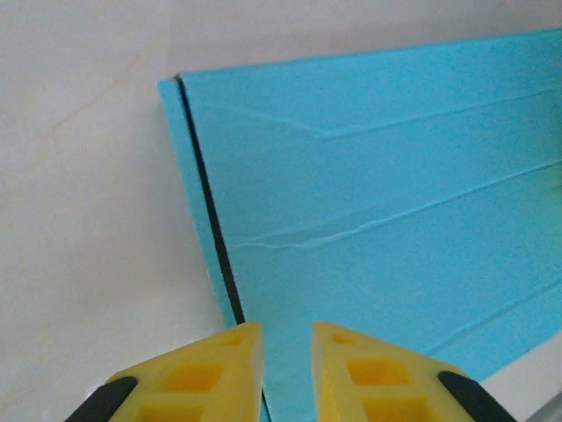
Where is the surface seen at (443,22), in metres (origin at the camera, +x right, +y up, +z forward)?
(0.081, 0.094, 0.171)

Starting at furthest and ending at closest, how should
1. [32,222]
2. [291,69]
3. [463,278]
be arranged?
1. [463,278]
2. [291,69]
3. [32,222]

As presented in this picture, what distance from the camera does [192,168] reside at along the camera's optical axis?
0.129m

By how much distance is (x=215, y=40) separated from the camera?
0.131 meters

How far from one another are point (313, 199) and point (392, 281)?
5.6 centimetres

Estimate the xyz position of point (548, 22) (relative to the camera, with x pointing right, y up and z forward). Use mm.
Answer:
(154, 108, 198)

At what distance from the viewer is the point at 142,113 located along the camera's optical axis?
12.4 cm

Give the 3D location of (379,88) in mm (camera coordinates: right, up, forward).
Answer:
(42, 52, 148)

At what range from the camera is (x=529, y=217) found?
7.43 inches

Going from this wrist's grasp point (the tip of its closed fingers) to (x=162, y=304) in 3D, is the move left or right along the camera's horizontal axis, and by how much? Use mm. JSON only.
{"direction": "left", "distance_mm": 47}

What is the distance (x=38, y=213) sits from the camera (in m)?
0.115

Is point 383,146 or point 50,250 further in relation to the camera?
point 383,146

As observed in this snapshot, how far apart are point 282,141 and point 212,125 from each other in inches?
1.06

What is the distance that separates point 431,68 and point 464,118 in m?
0.030

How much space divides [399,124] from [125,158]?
0.114 metres

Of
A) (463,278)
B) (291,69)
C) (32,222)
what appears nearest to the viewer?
(32,222)

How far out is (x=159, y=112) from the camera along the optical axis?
12.6 cm

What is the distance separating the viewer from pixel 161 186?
5.05 inches

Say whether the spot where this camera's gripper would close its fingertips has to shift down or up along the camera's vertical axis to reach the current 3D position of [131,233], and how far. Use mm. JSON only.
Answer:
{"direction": "up", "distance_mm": 26}

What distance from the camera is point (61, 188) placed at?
0.117m

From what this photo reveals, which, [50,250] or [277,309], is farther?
[277,309]

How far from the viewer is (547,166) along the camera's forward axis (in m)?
0.190

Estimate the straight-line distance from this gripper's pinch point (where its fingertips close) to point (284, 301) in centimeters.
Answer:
4.7

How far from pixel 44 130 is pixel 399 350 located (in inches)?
4.90

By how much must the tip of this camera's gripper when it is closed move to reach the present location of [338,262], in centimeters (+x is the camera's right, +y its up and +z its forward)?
(2.3, 1.3, 5.3)

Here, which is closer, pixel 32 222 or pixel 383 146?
pixel 32 222

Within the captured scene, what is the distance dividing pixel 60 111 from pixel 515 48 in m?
0.209
